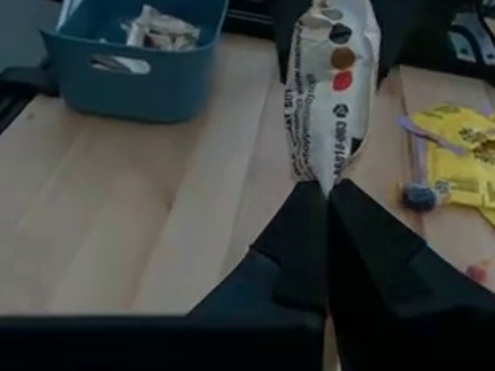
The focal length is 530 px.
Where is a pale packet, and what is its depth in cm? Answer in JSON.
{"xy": [329, 76], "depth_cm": 11.4}
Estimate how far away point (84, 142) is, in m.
0.416
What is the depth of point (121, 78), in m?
0.414
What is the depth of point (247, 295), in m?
0.062
